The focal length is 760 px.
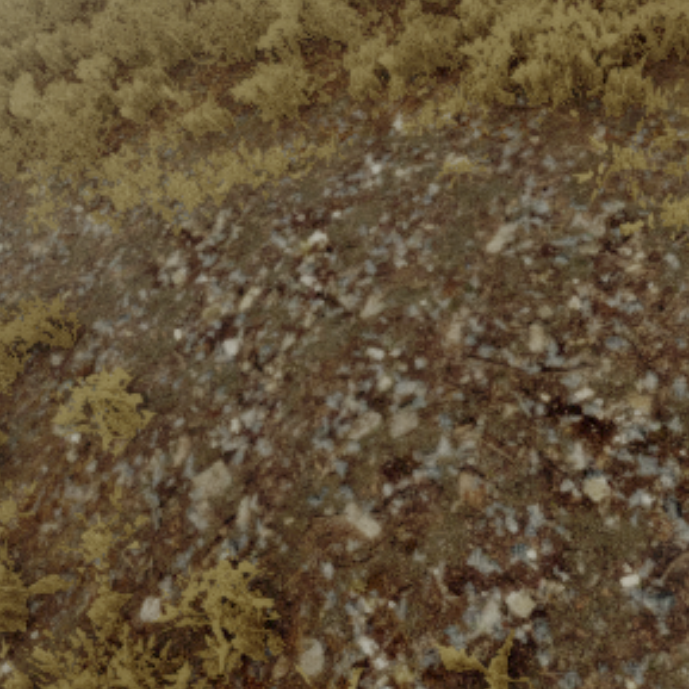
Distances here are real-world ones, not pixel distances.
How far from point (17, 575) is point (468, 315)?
3337mm

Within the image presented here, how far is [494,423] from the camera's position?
4662 millimetres

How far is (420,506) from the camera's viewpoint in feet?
15.1

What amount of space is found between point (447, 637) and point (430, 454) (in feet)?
3.29

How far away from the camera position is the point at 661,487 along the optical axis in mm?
4190

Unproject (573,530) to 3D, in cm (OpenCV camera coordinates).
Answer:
(121, 96, 424)

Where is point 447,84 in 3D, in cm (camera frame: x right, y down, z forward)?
(84, -216, 610)

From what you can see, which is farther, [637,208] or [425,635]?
[637,208]

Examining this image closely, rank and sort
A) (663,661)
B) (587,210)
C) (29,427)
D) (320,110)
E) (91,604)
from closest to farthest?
(663,661), (91,604), (587,210), (29,427), (320,110)

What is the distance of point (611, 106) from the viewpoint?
5.28 metres

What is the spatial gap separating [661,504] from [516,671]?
3.71 feet

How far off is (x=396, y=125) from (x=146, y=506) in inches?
137

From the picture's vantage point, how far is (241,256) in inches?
236

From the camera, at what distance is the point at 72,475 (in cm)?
557

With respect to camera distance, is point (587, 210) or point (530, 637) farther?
point (587, 210)

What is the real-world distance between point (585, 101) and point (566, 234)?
1201mm

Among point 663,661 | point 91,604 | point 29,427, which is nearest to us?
point 663,661

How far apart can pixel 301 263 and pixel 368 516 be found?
201 cm

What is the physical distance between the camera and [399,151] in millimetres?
5942

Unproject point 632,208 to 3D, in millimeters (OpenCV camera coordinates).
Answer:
(1892, -914, 4992)

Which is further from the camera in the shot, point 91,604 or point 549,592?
point 91,604

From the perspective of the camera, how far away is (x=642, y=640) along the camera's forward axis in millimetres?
3919

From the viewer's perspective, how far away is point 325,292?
5.55 metres
